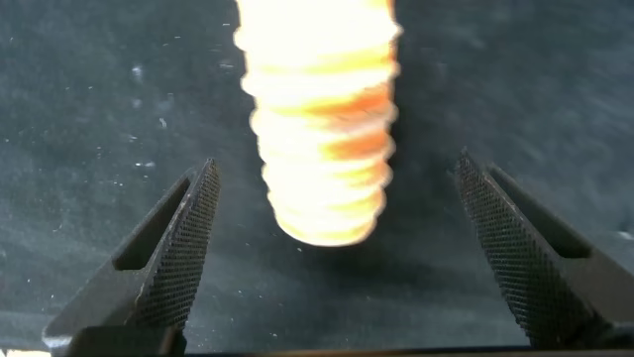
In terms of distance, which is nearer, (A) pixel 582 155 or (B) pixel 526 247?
(B) pixel 526 247

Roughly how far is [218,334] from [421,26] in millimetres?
267

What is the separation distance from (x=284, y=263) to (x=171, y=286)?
0.148 meters

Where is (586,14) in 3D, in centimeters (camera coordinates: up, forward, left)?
(7.1, 13.9, -12.1)

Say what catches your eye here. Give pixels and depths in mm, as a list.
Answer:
- roll [322,130]: 128 mm

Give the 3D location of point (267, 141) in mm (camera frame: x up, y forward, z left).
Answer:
(16, 142, 19)

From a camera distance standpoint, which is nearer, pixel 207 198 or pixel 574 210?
pixel 207 198

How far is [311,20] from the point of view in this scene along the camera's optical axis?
11.1 centimetres

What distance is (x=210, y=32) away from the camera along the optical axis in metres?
0.145

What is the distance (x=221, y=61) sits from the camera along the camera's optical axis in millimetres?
152

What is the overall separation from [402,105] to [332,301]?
157 millimetres

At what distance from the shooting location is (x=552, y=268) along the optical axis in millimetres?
73

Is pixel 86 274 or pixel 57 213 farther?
pixel 86 274

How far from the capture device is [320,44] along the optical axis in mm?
113

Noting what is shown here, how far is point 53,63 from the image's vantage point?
15.3cm

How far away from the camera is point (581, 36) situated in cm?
14.3

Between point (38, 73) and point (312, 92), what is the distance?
0.140 m

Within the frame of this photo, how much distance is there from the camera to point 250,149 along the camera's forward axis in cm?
17.6
